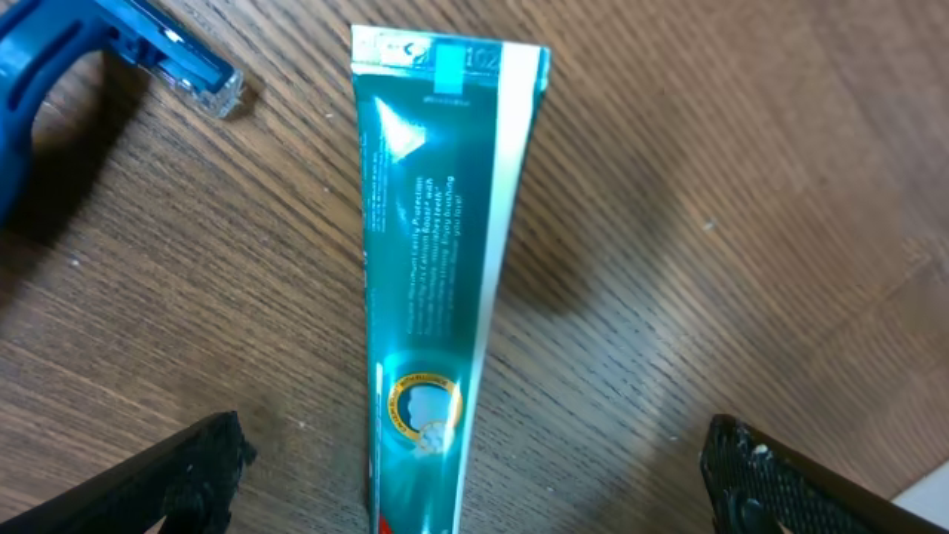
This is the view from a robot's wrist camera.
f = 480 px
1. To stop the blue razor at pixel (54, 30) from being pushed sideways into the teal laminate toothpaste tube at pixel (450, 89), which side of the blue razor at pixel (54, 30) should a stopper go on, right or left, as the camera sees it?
right
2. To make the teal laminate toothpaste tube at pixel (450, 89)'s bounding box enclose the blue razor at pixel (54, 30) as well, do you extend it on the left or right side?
left
